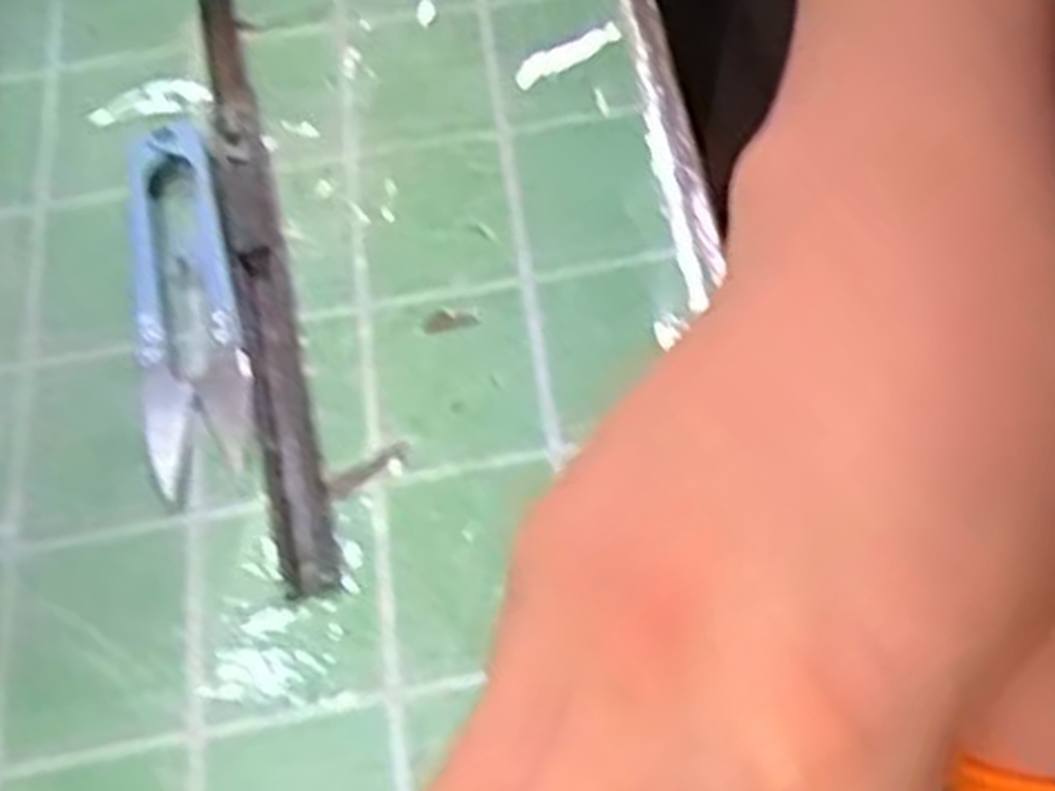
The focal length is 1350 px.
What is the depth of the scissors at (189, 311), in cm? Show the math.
Edge pixels: (155, 127), (182, 503)
Physical size across the line of sight ≈ 8.7 cm
Size in the image = √((182 - 155)² + (503 - 127)²) = 377 px
Distance from the camera = focal length × physical size / size in the image = 1350 × 8.7 / 377 = 31.2 cm
